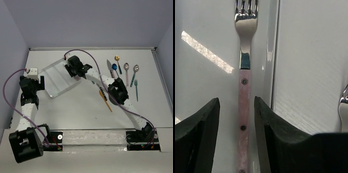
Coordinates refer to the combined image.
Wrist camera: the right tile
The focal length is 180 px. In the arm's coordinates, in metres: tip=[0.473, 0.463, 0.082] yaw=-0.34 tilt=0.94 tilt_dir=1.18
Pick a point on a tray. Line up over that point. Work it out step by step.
Tray: at (201, 22)
Going straight down, the gripper lands at: (235, 99)
Error right in the image: about -0.034 m
Error up in the image: about 0.078 m
Image right, in the arm's axes = (cos(yaw), sin(yaw)) = (cos(-0.34), sin(-0.34)) = (0.943, -0.333)
Image up, in the arm's axes = (-sin(yaw), cos(yaw)) = (0.333, 0.943)
Move = error right * image right + error up * image up = -0.034 * (0.943, -0.333) + 0.078 * (0.333, 0.943) = (-0.006, 0.085) m
New position = tip + move = (0.473, 0.463) + (-0.006, 0.085) = (0.467, 0.548) m
Distance to move = sqrt((-0.006)^2 + 0.085^2) = 0.085 m
Lined up already (within 0.02 m)? 0.085 >= 0.02, so no
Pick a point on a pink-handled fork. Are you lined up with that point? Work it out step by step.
Pink-handled fork: at (246, 23)
Going straight down, the gripper lands at: (235, 99)
Error right in the image: about 0.011 m
Error up in the image: about 0.074 m
Image right, in the arm's axes = (cos(yaw), sin(yaw)) = (cos(-0.34), sin(-0.34)) = (0.943, -0.333)
Image up, in the arm's axes = (-sin(yaw), cos(yaw)) = (0.333, 0.943)
Move = error right * image right + error up * image up = 0.011 * (0.943, -0.333) + 0.074 * (0.333, 0.943) = (0.035, 0.066) m
New position = tip + move = (0.473, 0.463) + (0.035, 0.066) = (0.508, 0.529) m
Distance to move = sqrt(0.035^2 + 0.066^2) = 0.075 m
Lined up (within 0.02 m)? 0.075 >= 0.02, so no
